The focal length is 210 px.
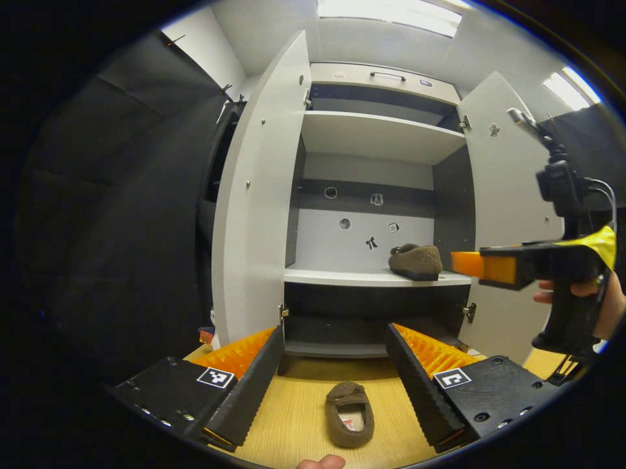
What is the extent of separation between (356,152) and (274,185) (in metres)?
0.487

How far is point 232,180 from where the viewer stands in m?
0.186

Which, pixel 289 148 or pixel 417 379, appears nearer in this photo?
pixel 417 379

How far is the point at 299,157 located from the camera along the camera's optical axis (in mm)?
610

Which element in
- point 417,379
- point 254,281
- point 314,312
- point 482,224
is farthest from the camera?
point 314,312

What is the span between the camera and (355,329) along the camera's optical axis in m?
0.516

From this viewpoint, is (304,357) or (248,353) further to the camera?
(304,357)

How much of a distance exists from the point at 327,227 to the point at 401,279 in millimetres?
384

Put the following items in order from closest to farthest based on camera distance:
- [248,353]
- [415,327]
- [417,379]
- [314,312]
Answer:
[417,379] → [248,353] → [415,327] → [314,312]

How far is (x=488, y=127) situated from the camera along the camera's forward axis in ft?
1.006

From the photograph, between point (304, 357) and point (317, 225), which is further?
point (317, 225)

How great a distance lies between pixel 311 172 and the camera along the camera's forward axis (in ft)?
2.389

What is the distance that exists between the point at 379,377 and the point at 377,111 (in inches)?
38.24

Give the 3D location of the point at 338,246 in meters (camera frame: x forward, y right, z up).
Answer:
(0.739, 0.089, -0.049)

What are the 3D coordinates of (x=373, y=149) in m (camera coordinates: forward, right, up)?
(0.646, 0.200, 0.338)

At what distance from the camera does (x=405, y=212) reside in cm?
70.7

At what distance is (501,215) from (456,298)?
0.949 ft

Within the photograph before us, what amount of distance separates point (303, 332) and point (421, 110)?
90.0cm

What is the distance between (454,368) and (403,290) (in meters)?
0.645

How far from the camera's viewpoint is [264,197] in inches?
11.32

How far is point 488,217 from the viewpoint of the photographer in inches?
13.93

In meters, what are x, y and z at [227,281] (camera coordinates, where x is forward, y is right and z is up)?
(0.186, -0.083, -0.050)

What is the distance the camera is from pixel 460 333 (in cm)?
38.6
